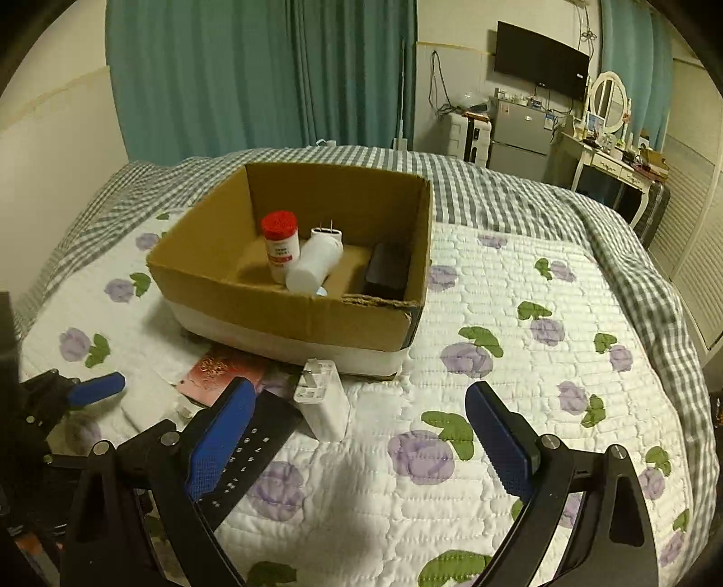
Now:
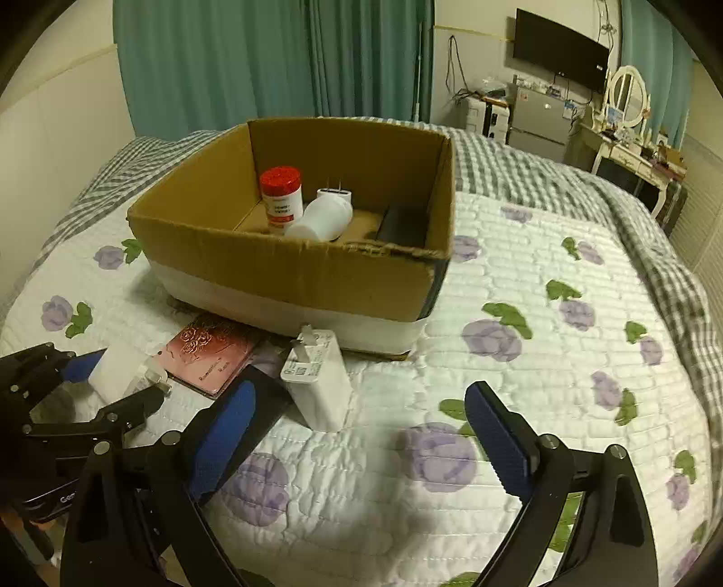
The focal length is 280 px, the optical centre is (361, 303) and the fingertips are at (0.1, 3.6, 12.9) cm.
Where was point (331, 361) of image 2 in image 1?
[333, 384]
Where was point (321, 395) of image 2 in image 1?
[326, 412]
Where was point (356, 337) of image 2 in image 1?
[352, 364]
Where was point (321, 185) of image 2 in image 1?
[314, 225]
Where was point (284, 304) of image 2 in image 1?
[291, 340]
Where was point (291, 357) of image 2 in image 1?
[301, 383]
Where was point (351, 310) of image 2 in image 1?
[347, 344]
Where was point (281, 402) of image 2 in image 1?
[293, 420]
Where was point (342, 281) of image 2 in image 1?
[340, 324]
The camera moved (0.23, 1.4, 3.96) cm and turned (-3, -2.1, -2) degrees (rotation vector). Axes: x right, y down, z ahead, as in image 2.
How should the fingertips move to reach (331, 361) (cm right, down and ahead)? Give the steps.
Match in image 1: (333, 384)
Lens distortion: small
Corrected for the turn = (333, 384) rotated by (3, 2.1, 2) degrees = (341, 367)
Shift in x = 341 - 331 = 10 px
Pixels from centre = 341 - 361 = -20 px
Depth = (focal length * move right - pixels from centre * move ahead) / shift = (280 * 0.23 - (-20) * 3.96) / 10 = (64.4 - (-79.2)) / 10 = 143.6 / 10 = 14.4 cm
Right of the camera = (x - centre x) * depth / focal length = (331 - 361) * 14.4 / 280 = -1.5 cm
Down from the camera = (y - centre y) * depth / focal length = (361 - 303) * 14.4 / 280 = 3.0 cm
Offset = (right, down, depth) - fingertips = (-1.5, 3.0, 14.4) - (0.1, 3.6, 12.9) = (-1.6, -0.6, 1.5) cm
If I closed now, would that point be between the fingertips? no
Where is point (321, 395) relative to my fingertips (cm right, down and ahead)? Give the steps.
Match in image 1: (326, 412)
Lens distortion: small
Corrected for the turn = (326, 412) rotated by (3, 2.1, 2) degrees = (333, 394)
Shift in x = 333 - 321 = 12 px
Pixels from centre = 333 - 361 = -28 px
Depth = (focal length * move right - pixels from centre * move ahead) / shift = (280 * 0.23 - (-28) * 3.96) / 12 = (64.4 - (-110.88)) / 12 = 175.28 / 12 = 14.6 cm
Right of the camera ~ -2.2 cm
Down from the camera ~ 5.0 cm
Offset = (right, down, depth) - fingertips = (-2.2, 5.0, 14.6) - (0.1, 3.6, 12.9) = (-2.3, 1.4, 1.7) cm
If I closed now, would that point be between the fingertips? maybe
